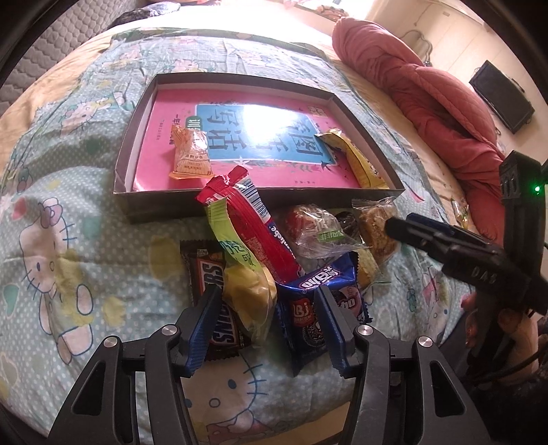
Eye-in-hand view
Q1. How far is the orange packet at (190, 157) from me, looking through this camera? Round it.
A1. 16 cm

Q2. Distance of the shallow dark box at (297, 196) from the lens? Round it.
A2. 17 cm

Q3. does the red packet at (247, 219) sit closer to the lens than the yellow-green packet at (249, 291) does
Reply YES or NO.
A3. NO

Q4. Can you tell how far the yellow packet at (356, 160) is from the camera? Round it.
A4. 23 cm

